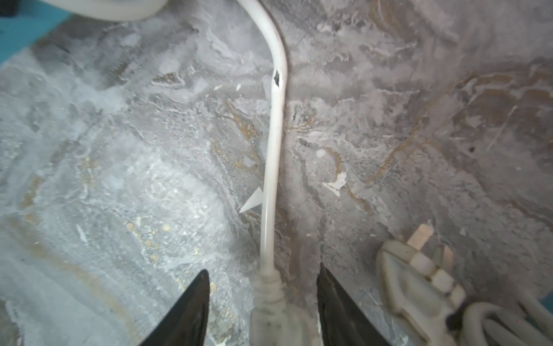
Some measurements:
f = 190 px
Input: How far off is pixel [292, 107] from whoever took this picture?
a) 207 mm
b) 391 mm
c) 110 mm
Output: c)
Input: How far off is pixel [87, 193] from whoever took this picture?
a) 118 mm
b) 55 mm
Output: a)
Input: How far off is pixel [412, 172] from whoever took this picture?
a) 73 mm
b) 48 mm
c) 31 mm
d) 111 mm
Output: d)
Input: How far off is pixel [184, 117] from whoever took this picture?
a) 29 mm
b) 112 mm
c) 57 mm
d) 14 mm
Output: b)
